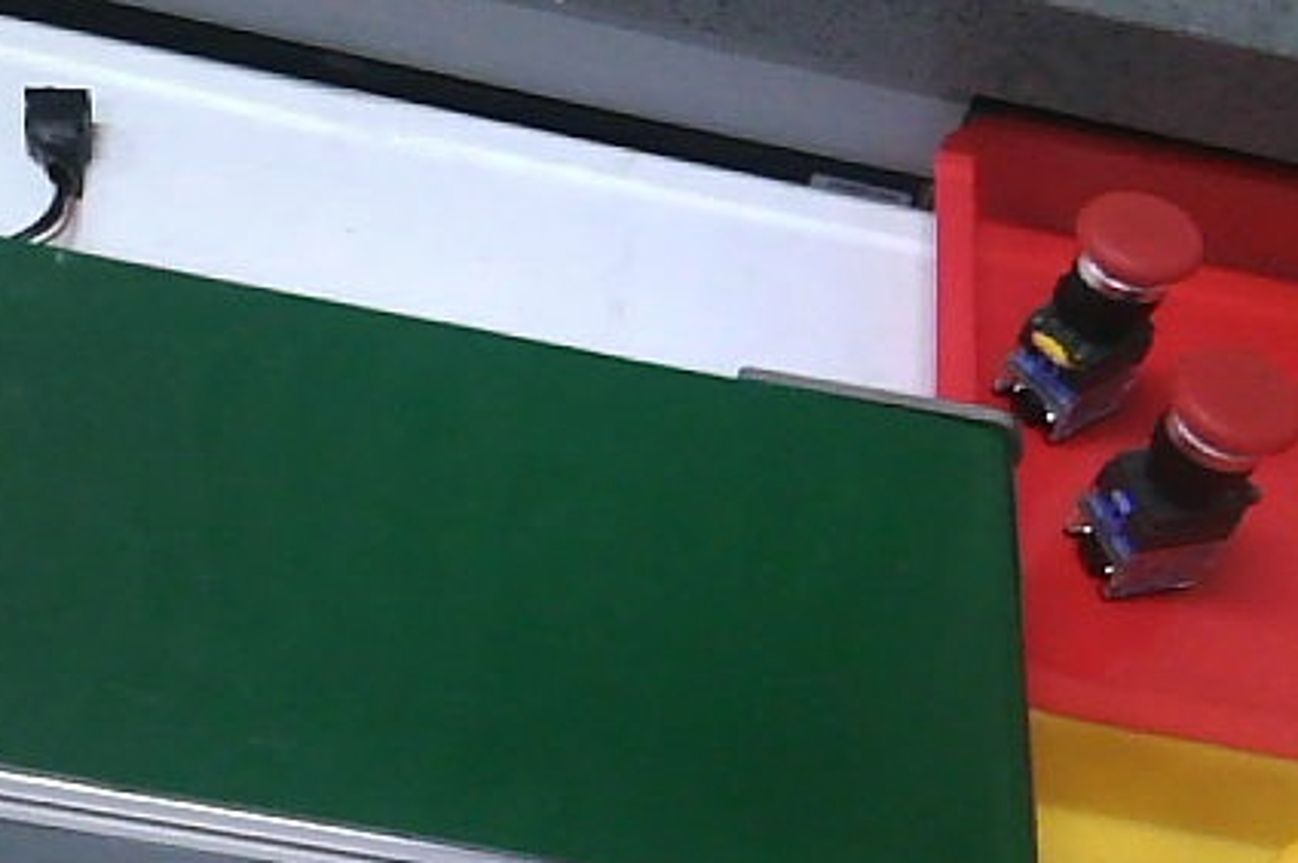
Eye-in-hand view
**Question:** What's the minimum gripper opening that fits around the red button near <1137, 234>? [cm] Answer in a sentence.
**Answer:** In reality, the red button near <1137, 234> is 4 centimeters wide.

**Question:** What's the depth to the red button near <1137, 234>? [cm] Answer in a sentence.
**Answer:** The camera sees the red button near <1137, 234> at a depth of 45 centimeters.

